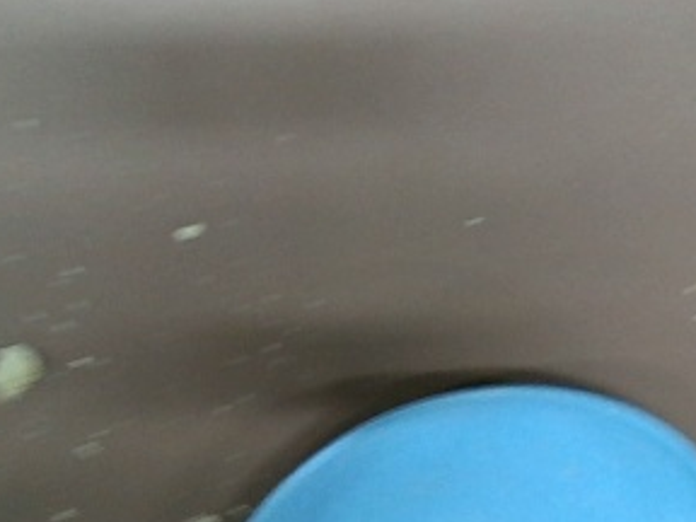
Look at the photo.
Query: Depth to the spot at (518, 332), please. Answer in cm. Return JSON.
Result: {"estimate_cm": 32.6}
Query: Distance between the spot at (479, 155) and the spot at (590, 368) please
Answer in cm. Return JSON.
Result: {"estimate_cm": 9.0}
Query: How far away does the spot at (136, 329) sit from the point where this was shot (cm)? Return JSON.
Result: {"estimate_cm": 31.3}
Query: What's the camera's distance to the spot at (590, 368) (cm)? Return JSON.
Result: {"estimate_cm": 33.3}
Query: How far apart are the spot at (223, 242) and the spot at (518, 332) in real space, point to point (cm)? Return JSON.
Result: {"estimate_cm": 10.6}
Query: Calculate the distance from the spot at (172, 66) to the spot at (136, 329). Answer in cm. Return JSON.
Result: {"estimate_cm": 8.7}
